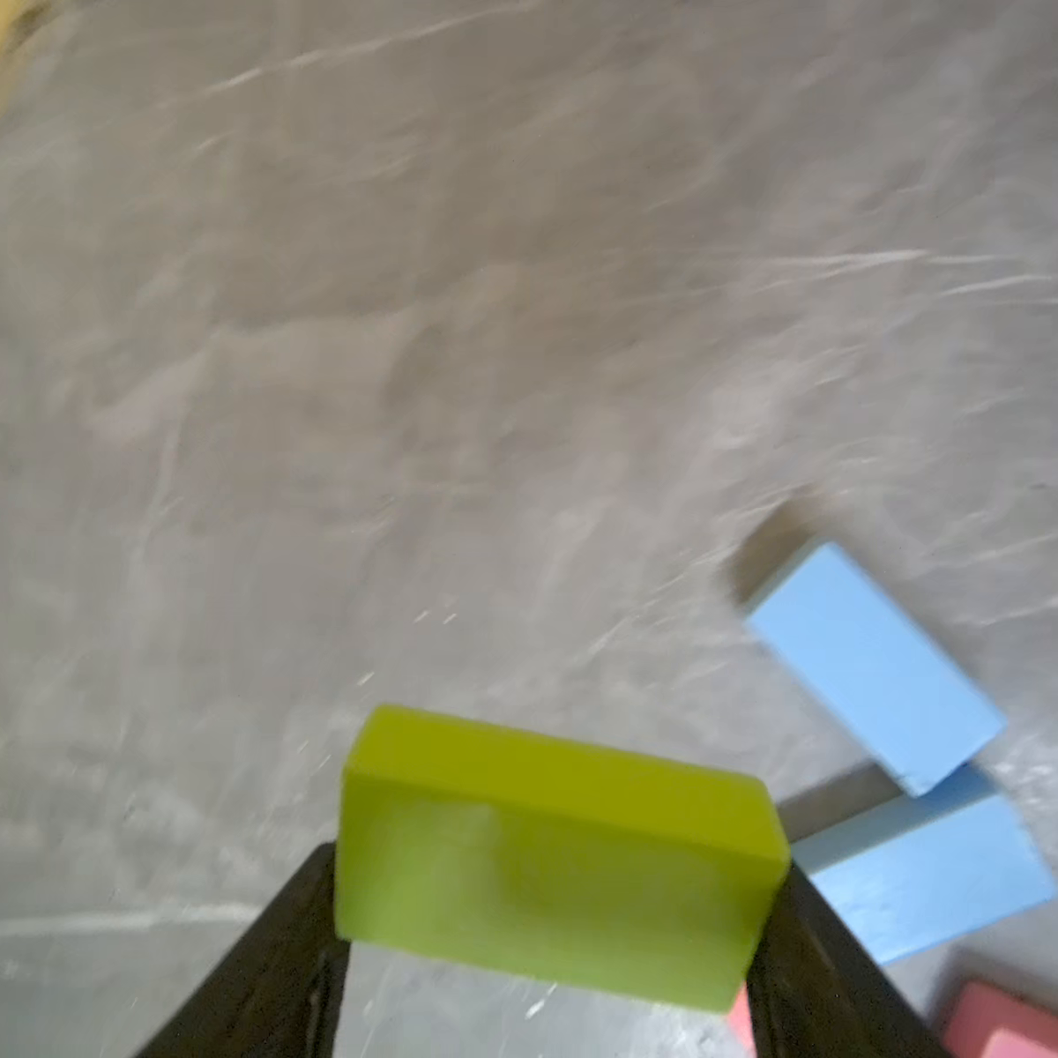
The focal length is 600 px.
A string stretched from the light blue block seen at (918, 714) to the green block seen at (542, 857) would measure 12 cm.
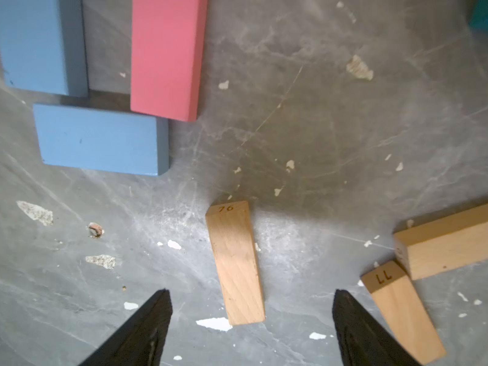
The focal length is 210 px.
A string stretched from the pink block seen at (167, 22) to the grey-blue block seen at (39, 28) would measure 6 cm.
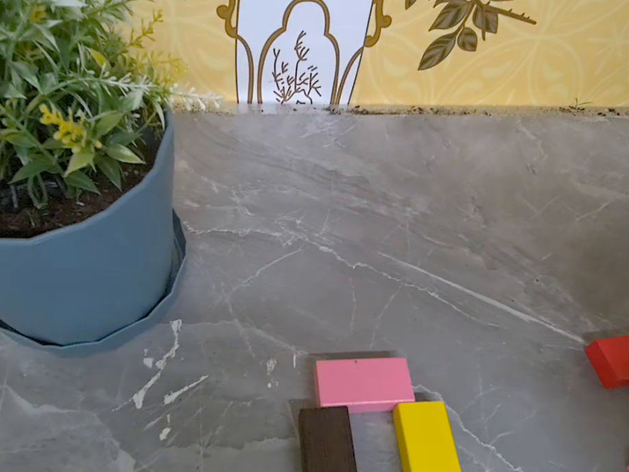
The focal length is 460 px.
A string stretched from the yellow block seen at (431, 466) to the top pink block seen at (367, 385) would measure 6 cm.
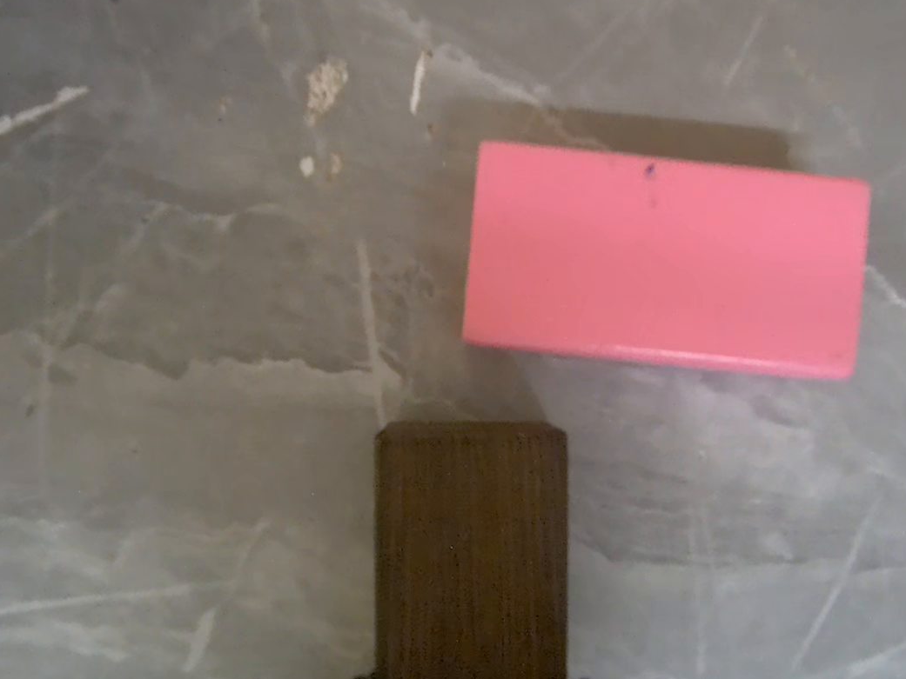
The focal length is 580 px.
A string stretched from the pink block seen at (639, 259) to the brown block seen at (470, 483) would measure 4 cm.
